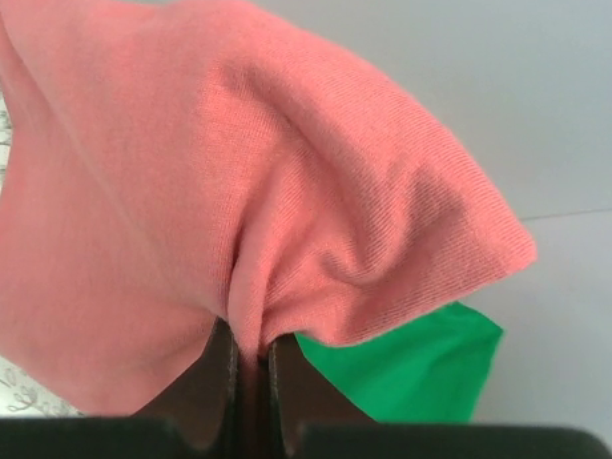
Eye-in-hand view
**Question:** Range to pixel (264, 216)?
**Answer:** In this image, the depth of pixel (264, 216) is roughly 11.5 cm.

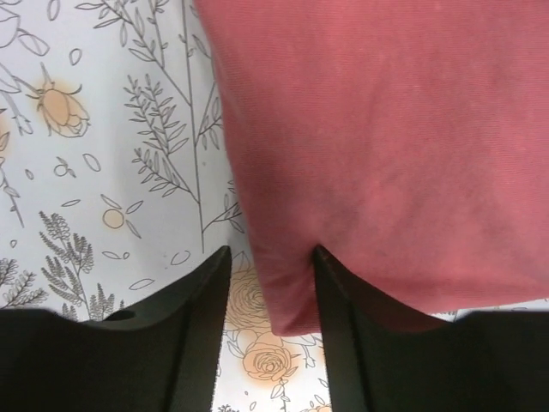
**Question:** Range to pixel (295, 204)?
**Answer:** In this image, the depth of pixel (295, 204) is roughly 13.3 cm.

